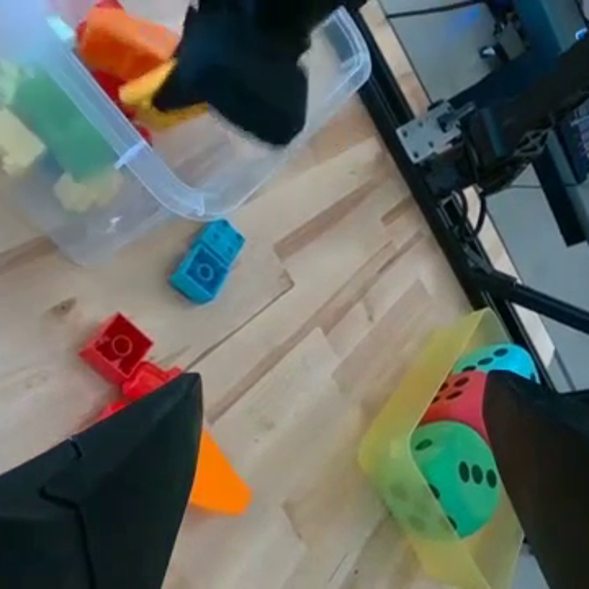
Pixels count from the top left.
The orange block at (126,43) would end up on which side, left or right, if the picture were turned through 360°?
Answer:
left
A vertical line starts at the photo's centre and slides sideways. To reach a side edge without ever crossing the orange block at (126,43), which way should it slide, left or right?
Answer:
right
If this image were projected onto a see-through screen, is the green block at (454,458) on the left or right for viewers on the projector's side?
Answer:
right
